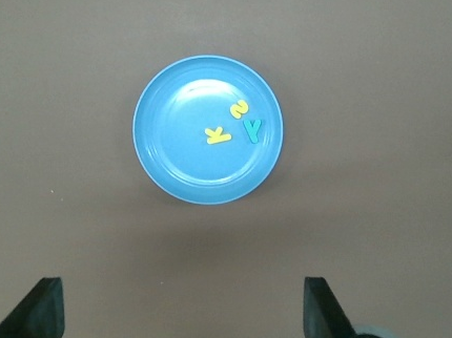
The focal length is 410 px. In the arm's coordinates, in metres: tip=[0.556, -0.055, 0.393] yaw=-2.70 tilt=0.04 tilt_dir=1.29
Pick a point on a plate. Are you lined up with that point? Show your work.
Plate: at (209, 129)
Where the gripper would land: (211, 144)
Error right in the picture ≈ -0.002 m
Error up in the picture ≈ 0.020 m
Picture right, in the arm's axes = (cos(yaw), sin(yaw)) = (cos(-2.70), sin(-2.70)) = (-0.904, -0.427)
Picture up, in the arm's axes = (-sin(yaw), cos(yaw)) = (0.427, -0.904)
Move = error right × picture right + error up × picture up = -0.002 × (-0.904, -0.427) + 0.020 × (0.427, -0.904) = (0.010, -0.017) m
Target = tip + move = (0.556, -0.055) + (0.010, -0.017) = (0.566, -0.072) m
Distance to move = √(0.010² + (-0.017)²) = 0.01972 m
Lined up (within 0.02 m)? 0.01972 < 0.02, so yes
